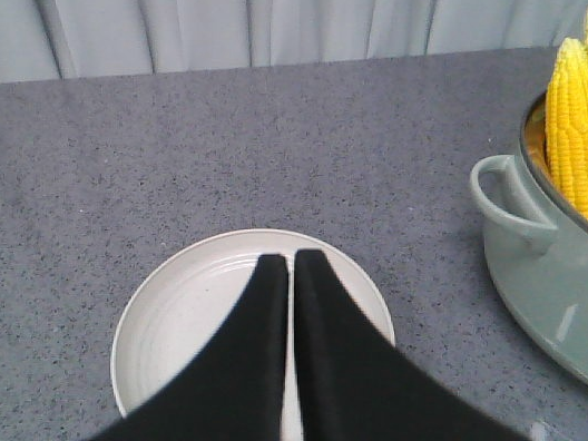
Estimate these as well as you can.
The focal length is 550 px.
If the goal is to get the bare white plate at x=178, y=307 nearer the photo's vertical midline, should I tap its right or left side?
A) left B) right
A
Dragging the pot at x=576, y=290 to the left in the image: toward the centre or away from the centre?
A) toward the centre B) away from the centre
A
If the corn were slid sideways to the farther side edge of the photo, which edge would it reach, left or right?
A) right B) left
B
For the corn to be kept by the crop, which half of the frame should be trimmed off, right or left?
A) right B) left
B
